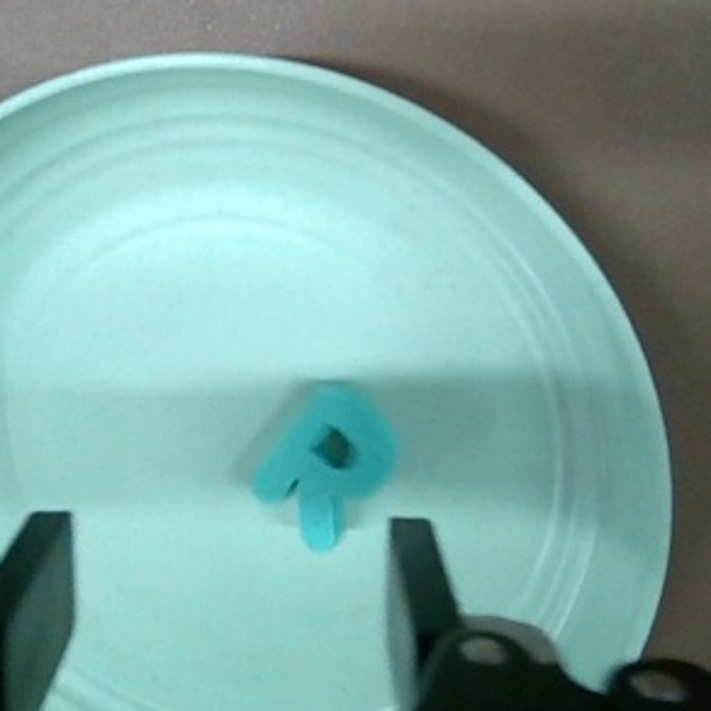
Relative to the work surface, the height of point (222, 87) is 0.019 metres.
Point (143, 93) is 0.018 metres above the work surface.
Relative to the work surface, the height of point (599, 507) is 0.015 metres.
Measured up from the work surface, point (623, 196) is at 0.000 metres.
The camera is 0.220 metres above the work surface.
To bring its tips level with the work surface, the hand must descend 0.074 metres.
